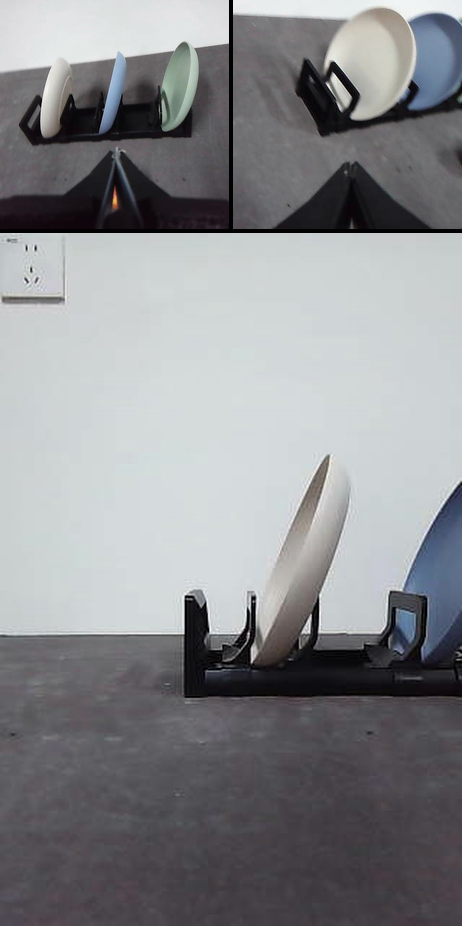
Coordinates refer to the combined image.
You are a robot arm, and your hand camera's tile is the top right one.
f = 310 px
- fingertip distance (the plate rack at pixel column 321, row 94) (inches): 16.6
